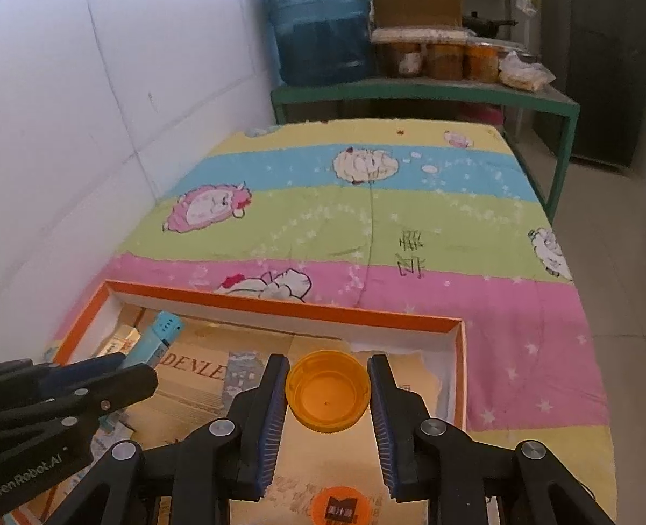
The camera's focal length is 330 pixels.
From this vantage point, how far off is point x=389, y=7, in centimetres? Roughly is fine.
Point x=389, y=7 sits about 69 centimetres away.
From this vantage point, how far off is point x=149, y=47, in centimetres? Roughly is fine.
Point x=149, y=47 sits about 37 centimetres away.
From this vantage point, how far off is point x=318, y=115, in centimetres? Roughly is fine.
Point x=318, y=115 sits about 98 centimetres away.
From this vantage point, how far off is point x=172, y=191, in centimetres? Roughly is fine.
Point x=172, y=191 sits about 45 centimetres away.
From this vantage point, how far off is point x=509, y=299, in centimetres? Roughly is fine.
Point x=509, y=299 sits about 23 centimetres away.
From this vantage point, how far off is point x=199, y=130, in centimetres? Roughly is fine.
Point x=199, y=130 sits about 54 centimetres away.
